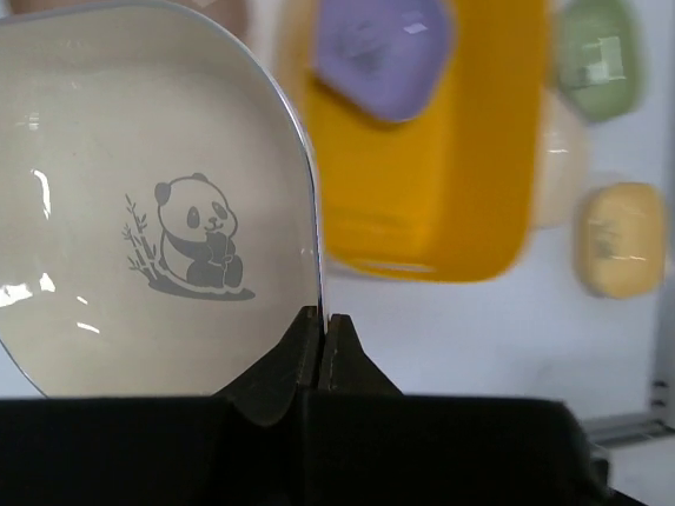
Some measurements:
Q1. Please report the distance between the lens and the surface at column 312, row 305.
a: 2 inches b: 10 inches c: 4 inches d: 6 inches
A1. d

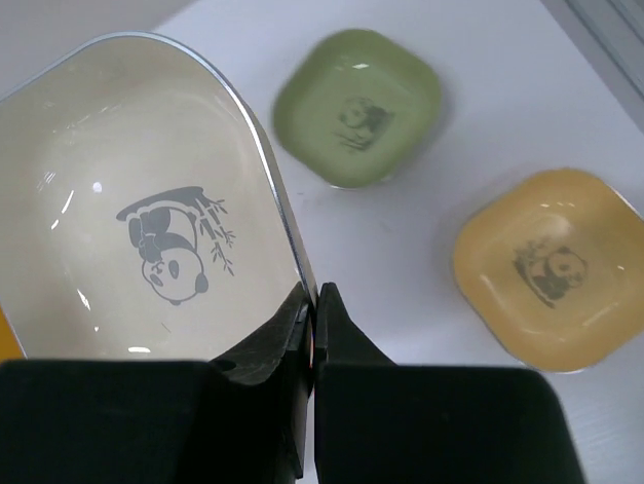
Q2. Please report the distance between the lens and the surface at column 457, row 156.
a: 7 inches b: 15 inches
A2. b

